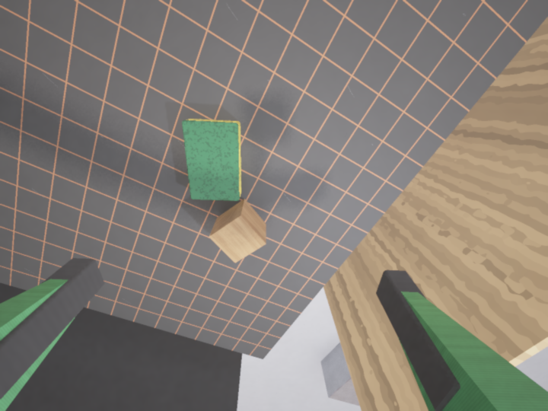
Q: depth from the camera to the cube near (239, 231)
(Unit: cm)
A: Roughly 27.8 cm from the viewpoint.
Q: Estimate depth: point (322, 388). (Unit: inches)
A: Estimated at 81.5 in.
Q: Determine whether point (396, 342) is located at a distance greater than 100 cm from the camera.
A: no
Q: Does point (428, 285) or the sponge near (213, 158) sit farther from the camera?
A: Point (428, 285) is further away.
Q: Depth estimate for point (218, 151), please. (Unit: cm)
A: I'd estimate 26.0 cm.
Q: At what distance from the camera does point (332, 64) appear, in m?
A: I'd say 0.249 m.
